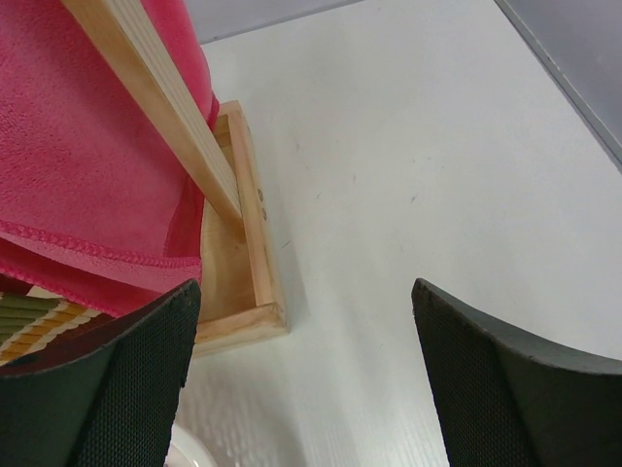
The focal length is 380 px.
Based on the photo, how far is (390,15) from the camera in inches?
19.55

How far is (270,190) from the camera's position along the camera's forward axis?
40.3cm

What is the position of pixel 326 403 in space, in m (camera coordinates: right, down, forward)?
(0.014, 0.138, 0.309)

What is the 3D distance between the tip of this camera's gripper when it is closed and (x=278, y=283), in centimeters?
18.1

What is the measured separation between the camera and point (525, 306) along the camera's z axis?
32.2 cm

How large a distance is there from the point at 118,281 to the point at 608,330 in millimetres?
365

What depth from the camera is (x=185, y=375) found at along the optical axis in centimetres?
13.1

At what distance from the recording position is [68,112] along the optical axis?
0.18 metres

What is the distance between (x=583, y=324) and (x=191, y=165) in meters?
0.33

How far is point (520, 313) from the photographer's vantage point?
1.049 ft

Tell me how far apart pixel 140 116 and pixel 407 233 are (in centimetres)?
24.8

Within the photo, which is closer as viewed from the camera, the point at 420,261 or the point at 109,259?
the point at 109,259

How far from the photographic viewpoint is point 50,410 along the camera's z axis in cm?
6.3

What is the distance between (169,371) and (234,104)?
0.33 metres

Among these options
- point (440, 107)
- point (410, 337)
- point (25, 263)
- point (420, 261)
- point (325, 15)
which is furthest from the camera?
point (325, 15)

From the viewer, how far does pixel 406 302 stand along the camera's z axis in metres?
0.34

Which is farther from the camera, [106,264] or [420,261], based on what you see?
[420,261]

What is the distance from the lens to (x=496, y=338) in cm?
8.7

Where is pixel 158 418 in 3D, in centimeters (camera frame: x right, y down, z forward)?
(-4.3, 5.3, 10.8)

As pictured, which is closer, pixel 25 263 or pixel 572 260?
pixel 25 263

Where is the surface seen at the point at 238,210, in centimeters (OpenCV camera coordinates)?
(-6.1, -2.0, 32.7)

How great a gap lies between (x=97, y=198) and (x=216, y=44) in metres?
0.40

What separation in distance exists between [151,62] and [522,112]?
38.1cm

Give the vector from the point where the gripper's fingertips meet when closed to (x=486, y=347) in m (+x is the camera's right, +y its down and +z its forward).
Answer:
(0.043, 0.005, -0.062)

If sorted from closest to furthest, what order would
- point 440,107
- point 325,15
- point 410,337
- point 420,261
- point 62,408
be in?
point 62,408 → point 410,337 → point 420,261 → point 440,107 → point 325,15

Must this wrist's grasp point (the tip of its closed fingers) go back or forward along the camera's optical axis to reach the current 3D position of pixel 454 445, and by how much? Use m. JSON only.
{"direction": "back", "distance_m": 0.042}

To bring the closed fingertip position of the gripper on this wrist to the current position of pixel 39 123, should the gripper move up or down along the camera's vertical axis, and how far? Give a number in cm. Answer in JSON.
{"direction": "up", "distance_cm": 6.8}
